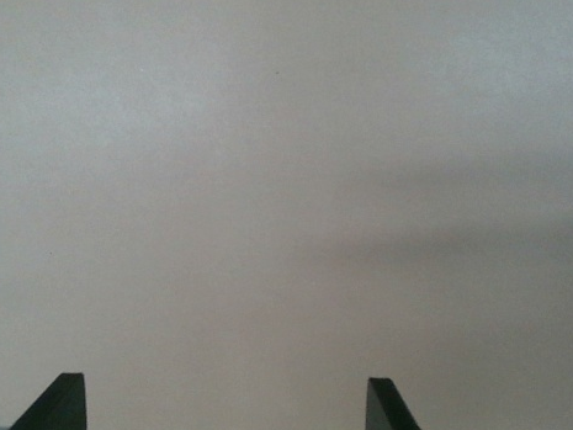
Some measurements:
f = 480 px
how far is the surface at (434, 117) from the surface at (423, 21) in real life Answer: 11.4 cm
What distance is the surface at (287, 329) from the camera at? Answer: 64.2 cm
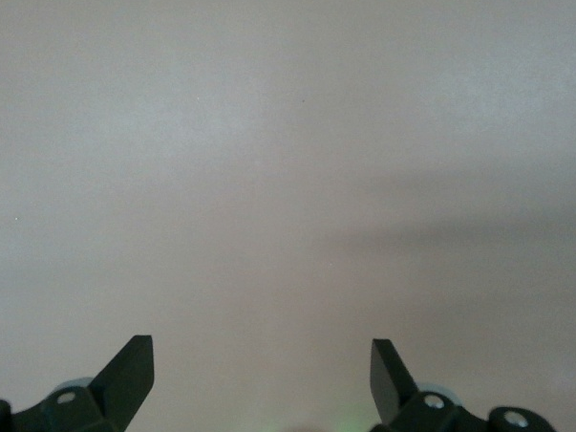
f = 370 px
how far is the surface at (296, 188) from the surface at (83, 55) in real life Answer: 39.8 cm
What distance is the surface at (296, 188) from the camera at? Answer: 60.7 cm
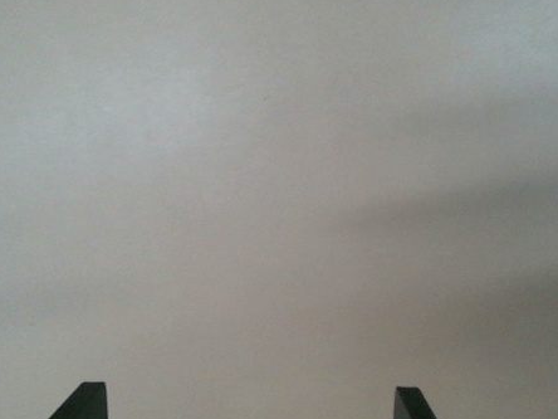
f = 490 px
how far is the surface at (380, 127) from the surface at (89, 1) in real life Answer: 31.6 cm
What distance is the surface at (380, 127) from the camera at? Answer: 49.8 cm
